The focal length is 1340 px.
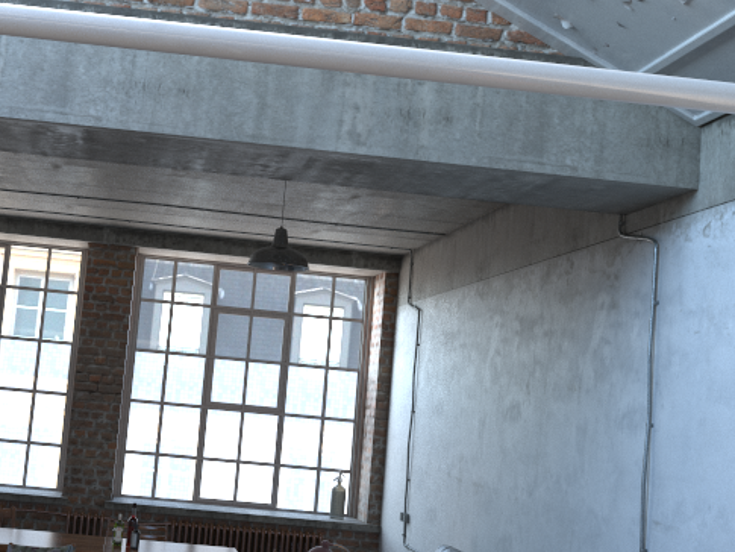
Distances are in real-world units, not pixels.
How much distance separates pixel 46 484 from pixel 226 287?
124 inches

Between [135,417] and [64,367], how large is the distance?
40.7 inches

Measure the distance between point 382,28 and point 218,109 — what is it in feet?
3.43

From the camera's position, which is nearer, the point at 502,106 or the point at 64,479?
the point at 502,106

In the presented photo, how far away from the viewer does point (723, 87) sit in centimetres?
418

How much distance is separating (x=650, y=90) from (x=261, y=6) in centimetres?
361

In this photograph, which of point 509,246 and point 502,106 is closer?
point 502,106

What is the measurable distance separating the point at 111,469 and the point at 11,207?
318 centimetres

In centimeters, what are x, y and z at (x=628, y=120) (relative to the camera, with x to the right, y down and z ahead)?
(142, -85, 751)

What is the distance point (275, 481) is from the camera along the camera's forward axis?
16.1 m

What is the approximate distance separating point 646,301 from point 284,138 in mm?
2459

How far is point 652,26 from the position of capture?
679cm

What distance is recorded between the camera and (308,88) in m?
7.22

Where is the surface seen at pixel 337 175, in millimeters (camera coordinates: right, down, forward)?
(-180, -595, 7941)

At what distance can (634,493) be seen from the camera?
8.10m

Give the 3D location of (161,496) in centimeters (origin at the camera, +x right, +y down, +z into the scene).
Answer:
(-243, 260, 1584)

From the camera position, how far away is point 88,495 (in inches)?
588

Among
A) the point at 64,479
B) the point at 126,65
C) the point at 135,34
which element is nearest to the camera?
the point at 135,34

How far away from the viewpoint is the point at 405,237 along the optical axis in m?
14.1

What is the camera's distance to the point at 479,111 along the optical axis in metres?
7.37

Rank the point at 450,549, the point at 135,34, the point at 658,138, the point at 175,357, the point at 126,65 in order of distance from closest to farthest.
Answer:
the point at 135,34
the point at 126,65
the point at 658,138
the point at 450,549
the point at 175,357

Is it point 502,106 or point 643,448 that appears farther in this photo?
point 643,448

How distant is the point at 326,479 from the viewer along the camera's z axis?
1620 centimetres
